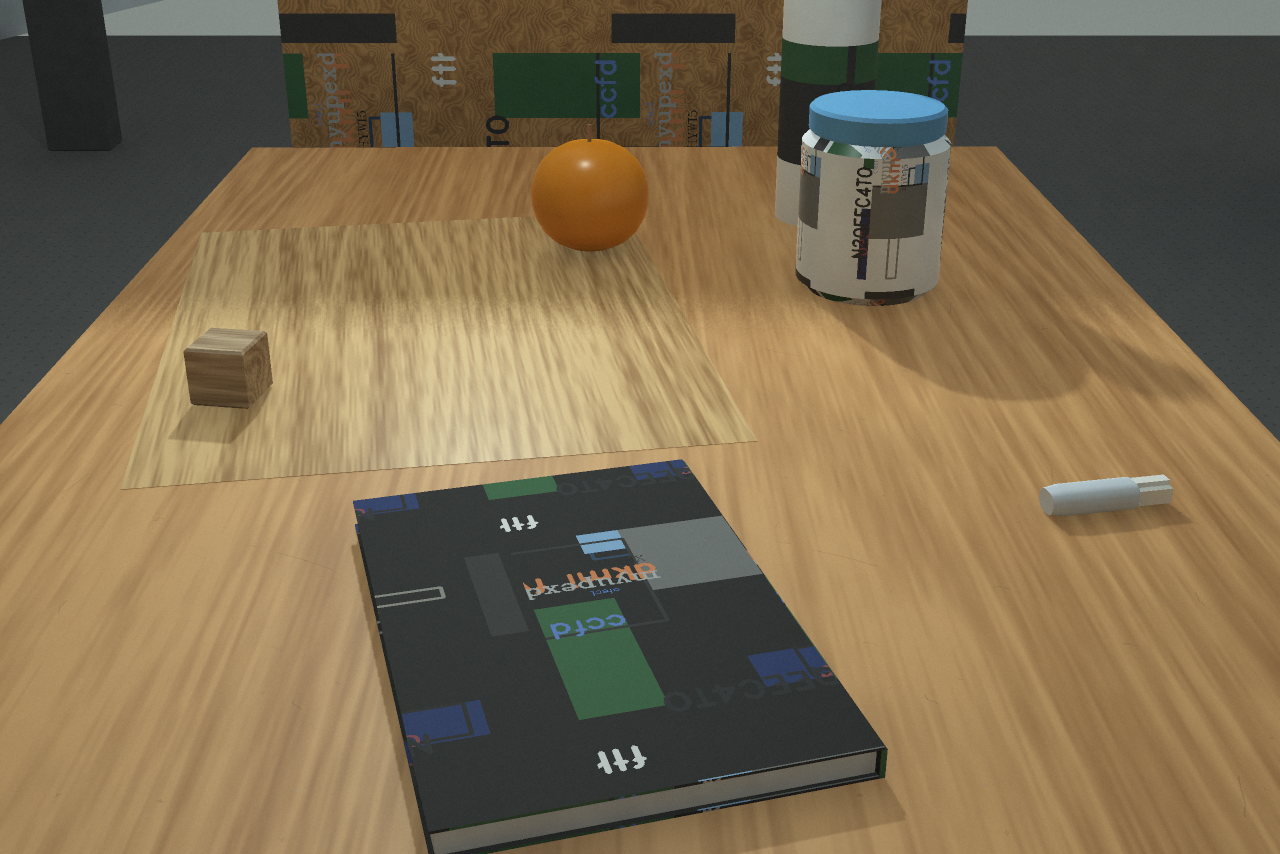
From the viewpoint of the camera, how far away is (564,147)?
33.90 inches

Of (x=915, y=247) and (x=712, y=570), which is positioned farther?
(x=915, y=247)

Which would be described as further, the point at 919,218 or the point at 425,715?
the point at 919,218

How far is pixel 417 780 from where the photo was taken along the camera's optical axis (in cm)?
41.4

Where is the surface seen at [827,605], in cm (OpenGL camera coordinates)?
(6.7, -6.4, -52.0)

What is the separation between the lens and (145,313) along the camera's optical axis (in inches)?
30.97

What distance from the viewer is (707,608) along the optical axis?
19.56 inches

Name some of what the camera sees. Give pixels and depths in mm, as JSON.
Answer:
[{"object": "block", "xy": [228, 368], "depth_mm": 664}, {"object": "book", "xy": [594, 660], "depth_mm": 468}]

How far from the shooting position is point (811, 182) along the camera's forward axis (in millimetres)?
788

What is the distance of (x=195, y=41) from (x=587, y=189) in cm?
463.7

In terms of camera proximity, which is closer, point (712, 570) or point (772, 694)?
point (772, 694)

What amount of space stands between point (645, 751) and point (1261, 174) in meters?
3.500

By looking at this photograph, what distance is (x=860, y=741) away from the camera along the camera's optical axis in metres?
0.431

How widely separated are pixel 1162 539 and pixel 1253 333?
218.2 centimetres

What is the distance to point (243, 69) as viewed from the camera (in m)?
4.617

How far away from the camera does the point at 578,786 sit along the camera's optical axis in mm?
412

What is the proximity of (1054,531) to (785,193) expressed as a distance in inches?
16.38

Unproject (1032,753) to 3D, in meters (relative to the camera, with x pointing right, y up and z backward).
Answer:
(0.120, -0.100, -0.444)
